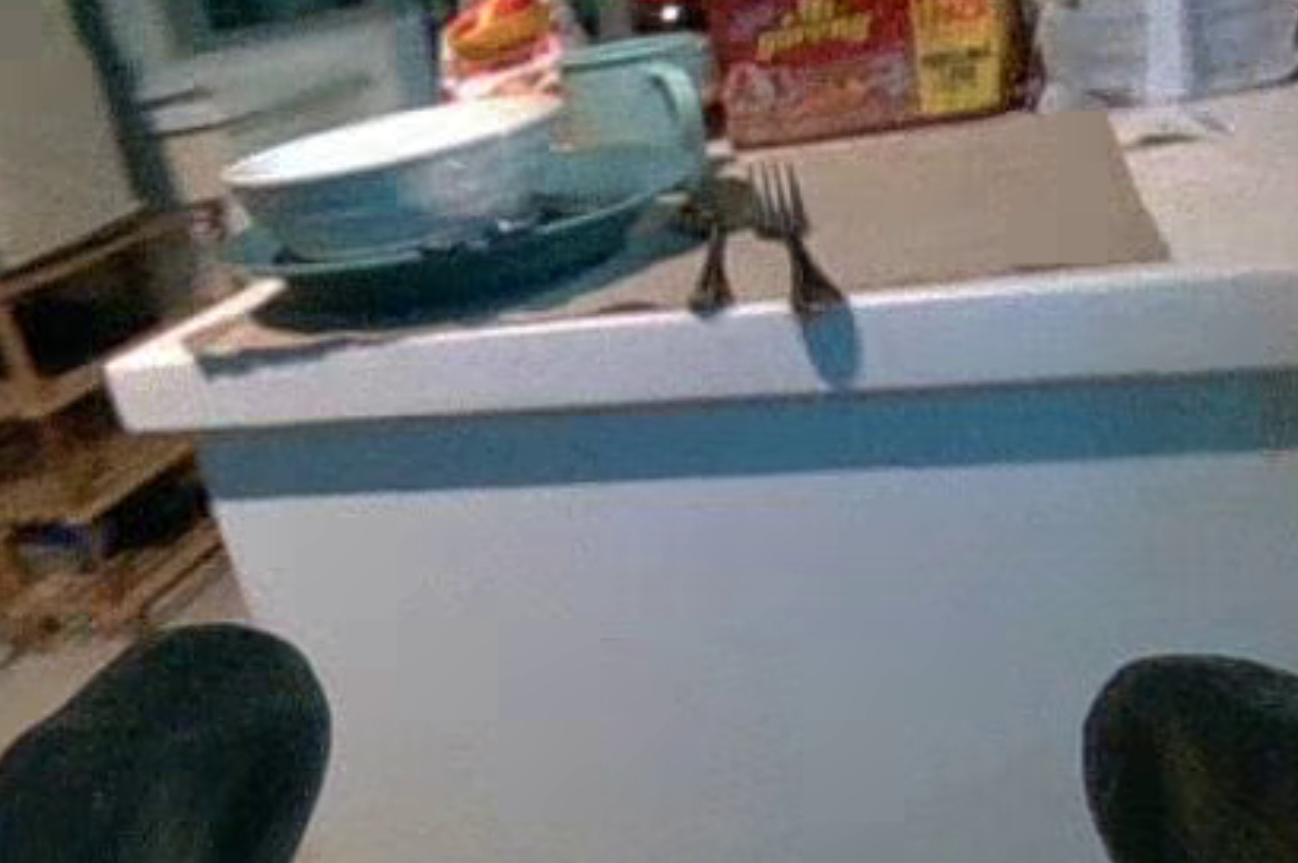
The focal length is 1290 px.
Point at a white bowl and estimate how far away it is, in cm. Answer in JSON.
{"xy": [385, 185], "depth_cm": 52.2}
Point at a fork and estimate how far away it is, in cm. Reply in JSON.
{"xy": [779, 201], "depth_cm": 59.5}
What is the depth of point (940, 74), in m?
0.753
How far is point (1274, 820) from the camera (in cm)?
7.9
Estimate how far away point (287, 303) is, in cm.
60.4
